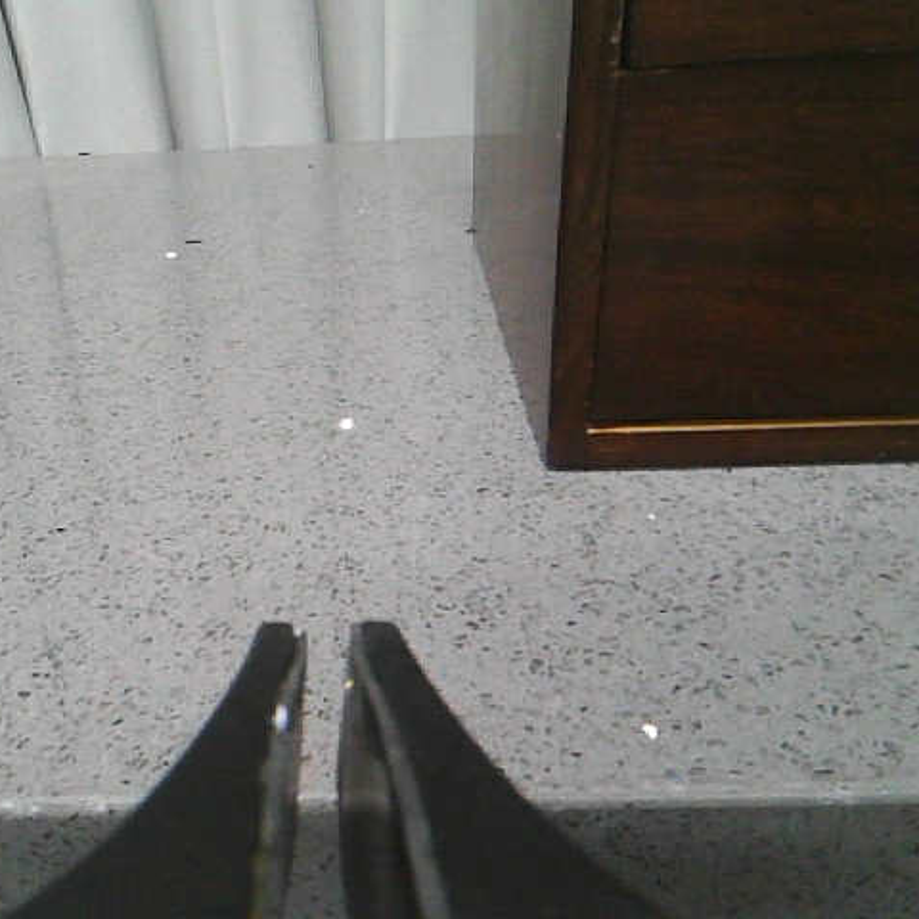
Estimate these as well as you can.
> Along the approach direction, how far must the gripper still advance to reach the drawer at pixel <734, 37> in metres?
Approx. 0.147m
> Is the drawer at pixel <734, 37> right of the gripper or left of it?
Right
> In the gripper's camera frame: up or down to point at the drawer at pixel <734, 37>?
Up
